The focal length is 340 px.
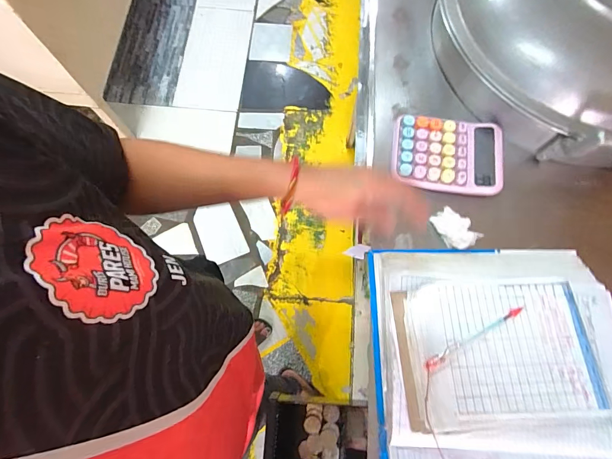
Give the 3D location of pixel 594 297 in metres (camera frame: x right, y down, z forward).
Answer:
(0.352, 0.084, 0.420)

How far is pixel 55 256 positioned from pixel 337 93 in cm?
162.8

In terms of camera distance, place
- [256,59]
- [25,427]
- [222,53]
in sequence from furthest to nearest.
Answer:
[222,53], [256,59], [25,427]

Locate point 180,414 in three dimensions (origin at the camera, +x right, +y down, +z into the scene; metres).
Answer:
(-0.083, 0.123, 0.228)

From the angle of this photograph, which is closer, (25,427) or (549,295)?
(25,427)

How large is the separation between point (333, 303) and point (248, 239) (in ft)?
1.394

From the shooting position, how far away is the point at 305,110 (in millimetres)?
1585

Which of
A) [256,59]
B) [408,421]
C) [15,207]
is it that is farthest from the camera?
[256,59]

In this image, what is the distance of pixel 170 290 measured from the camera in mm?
229

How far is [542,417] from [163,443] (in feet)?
1.247

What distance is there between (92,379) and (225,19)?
205.8 centimetres

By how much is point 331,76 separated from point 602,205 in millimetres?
1386

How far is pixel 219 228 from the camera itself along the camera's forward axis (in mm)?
1377

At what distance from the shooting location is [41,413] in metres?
0.155

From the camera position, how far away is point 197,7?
182.1 cm

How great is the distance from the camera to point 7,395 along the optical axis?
0.477ft

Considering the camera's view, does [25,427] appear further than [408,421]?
No

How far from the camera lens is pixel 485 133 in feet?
1.624

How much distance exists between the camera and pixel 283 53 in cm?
175.8

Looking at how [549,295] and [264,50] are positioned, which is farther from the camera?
[264,50]

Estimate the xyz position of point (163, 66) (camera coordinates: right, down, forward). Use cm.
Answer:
(-69.2, -79.3, 167.5)

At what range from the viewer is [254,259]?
4.564ft

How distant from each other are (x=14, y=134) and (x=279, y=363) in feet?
3.956
